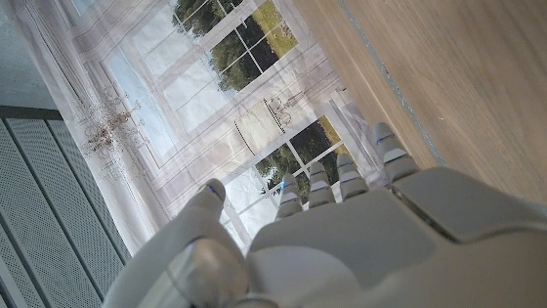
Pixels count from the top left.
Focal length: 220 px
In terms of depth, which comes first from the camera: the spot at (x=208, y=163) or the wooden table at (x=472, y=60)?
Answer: wooden table at (x=472, y=60)
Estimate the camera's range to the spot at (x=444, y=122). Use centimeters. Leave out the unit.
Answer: 26.2
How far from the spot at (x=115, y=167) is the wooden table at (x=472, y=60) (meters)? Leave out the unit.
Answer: 0.887
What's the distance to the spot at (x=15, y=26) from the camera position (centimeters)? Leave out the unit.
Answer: 77.3
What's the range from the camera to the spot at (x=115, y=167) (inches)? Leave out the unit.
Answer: 28.4
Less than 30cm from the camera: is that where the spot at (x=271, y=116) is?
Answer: No.
